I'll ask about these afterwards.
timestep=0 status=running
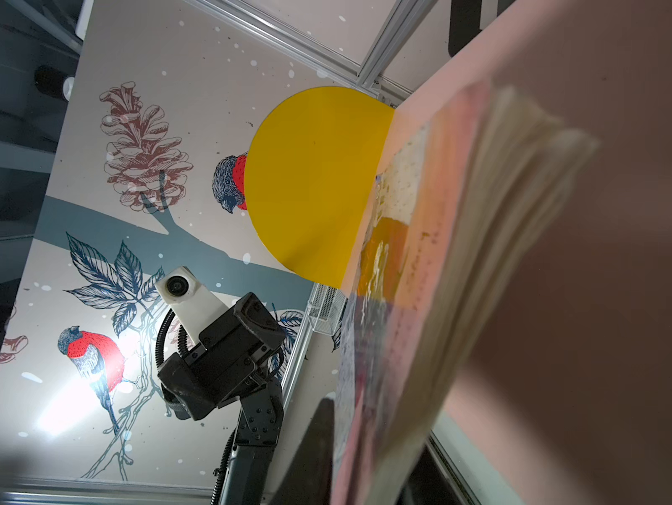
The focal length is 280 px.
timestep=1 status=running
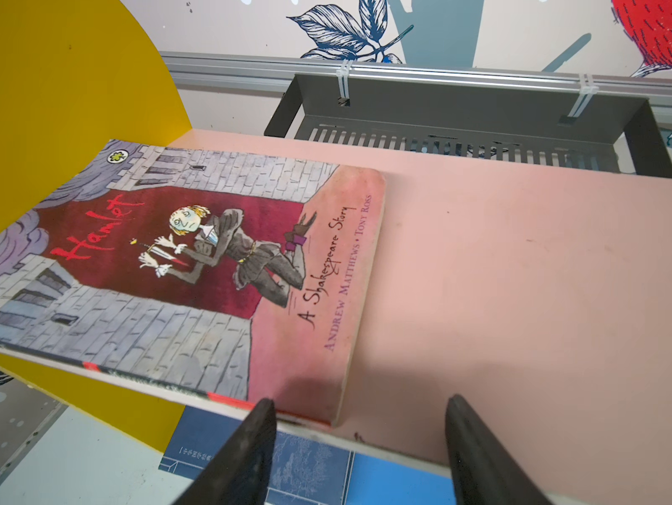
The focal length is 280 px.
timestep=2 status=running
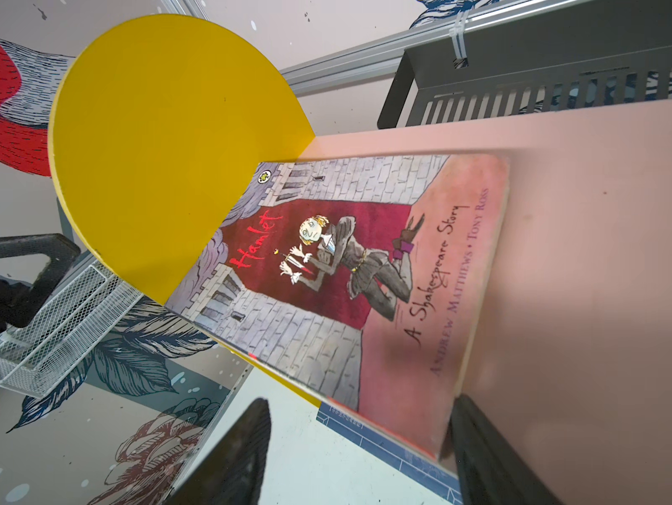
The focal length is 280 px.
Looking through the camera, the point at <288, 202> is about 205 millimetres away.
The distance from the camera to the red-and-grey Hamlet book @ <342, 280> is 147 millimetres.
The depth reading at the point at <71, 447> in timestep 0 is 685 millimetres.
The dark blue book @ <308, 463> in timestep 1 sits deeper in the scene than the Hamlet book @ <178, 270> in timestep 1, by 138 millimetres.
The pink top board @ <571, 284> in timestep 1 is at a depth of 131 millimetres.
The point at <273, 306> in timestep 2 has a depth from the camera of 161 millimetres.
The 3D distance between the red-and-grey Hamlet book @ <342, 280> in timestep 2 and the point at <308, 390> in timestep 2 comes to 50 millimetres.
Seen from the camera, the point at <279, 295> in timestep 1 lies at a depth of 130 millimetres.
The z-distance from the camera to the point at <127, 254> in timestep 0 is 654 millimetres.
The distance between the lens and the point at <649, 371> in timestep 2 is 81 millimetres.
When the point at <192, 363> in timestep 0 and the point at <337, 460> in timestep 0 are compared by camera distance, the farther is the point at <192, 363> in timestep 0.
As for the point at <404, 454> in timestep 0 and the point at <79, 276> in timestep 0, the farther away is the point at <79, 276> in timestep 0.
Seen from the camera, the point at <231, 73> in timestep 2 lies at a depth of 224 millimetres.
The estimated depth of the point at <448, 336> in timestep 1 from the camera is 119 millimetres.
